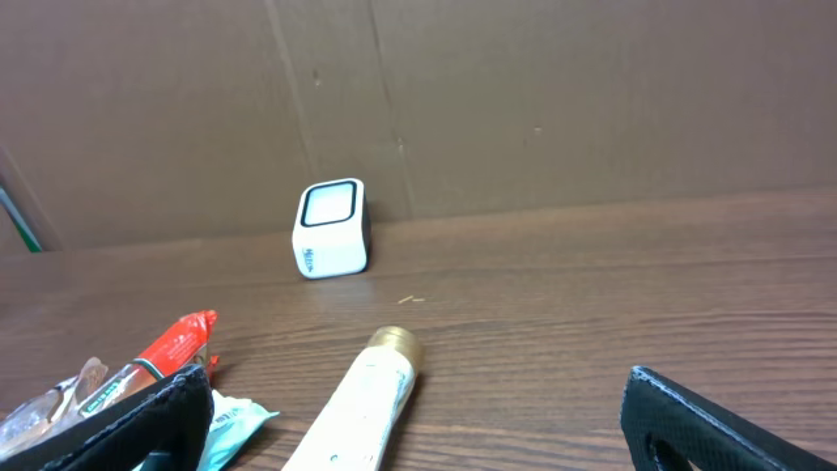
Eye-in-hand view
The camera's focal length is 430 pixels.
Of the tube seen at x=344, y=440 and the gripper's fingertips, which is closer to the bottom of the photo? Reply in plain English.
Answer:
The tube seen at x=344, y=440 is nearer the bottom of the photo than the gripper's fingertips.
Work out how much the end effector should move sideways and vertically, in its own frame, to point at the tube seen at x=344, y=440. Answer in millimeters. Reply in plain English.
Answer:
To center the tube seen at x=344, y=440 on the tool axis, the gripper moves 45 millimeters left and 161 millimeters down.
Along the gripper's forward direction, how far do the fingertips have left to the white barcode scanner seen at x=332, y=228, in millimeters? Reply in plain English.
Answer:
Looking down the gripper's axis, the fingertips are behind the white barcode scanner seen at x=332, y=228 by 406 millimeters.
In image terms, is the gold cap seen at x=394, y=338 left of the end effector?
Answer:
Yes
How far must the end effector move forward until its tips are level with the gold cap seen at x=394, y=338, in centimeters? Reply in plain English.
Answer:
Depth-wise, along the approach, the gold cap seen at x=394, y=338 lies in front of the fingers by 20.3 centimeters.
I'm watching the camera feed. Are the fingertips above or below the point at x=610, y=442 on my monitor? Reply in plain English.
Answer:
In the photo, the fingertips are above the point at x=610, y=442.
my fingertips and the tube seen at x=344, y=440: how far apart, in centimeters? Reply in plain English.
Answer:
The separation between the fingertips and the tube seen at x=344, y=440 measures 20.5 centimeters.
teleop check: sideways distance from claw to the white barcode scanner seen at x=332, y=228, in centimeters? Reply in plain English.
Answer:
Measured left/right from the fingertips, the white barcode scanner seen at x=332, y=228 sits 10.4 centimeters left.
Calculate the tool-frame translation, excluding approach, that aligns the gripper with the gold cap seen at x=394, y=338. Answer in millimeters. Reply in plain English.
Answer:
In the gripper's own frame, pointing the fingers straight at the gold cap seen at x=394, y=338 calls for a shift of 18 millimeters left and 146 millimeters down.
